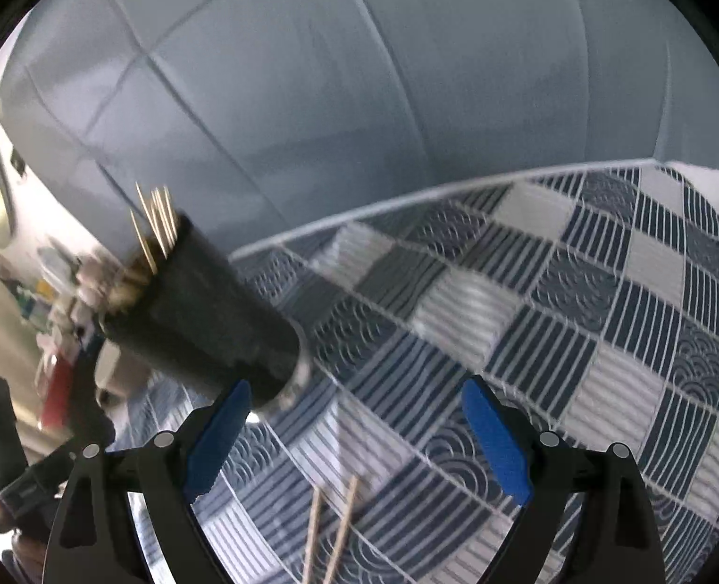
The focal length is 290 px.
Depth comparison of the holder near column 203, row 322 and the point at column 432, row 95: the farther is the point at column 432, row 95.
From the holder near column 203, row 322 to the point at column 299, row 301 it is 5.9 inches.
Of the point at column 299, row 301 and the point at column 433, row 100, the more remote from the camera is the point at column 299, row 301.
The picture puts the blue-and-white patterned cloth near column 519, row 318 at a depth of 8.1 inches.
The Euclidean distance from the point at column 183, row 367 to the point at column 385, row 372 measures 6.0 inches.
